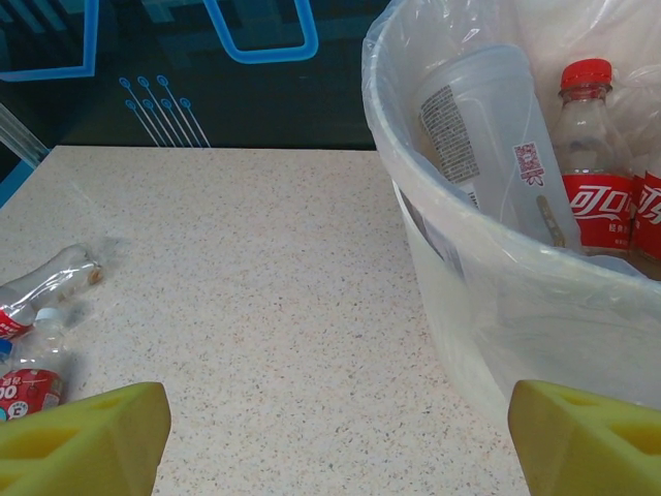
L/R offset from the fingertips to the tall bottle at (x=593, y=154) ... Right: 173mm.
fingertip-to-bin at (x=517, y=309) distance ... 92mm.
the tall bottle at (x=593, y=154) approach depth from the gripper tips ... 202mm.
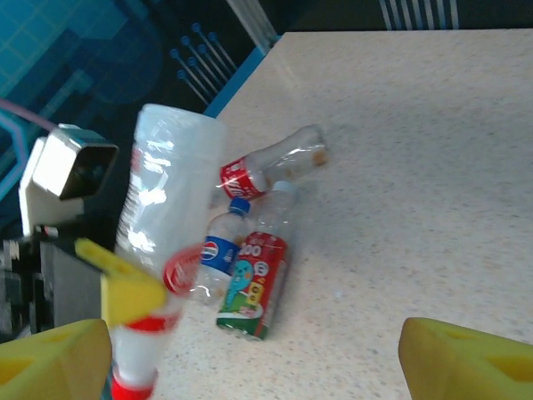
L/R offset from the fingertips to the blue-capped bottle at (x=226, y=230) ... Left: 34mm.
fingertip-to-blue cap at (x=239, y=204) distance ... 415mm.
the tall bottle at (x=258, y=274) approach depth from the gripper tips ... 261mm.
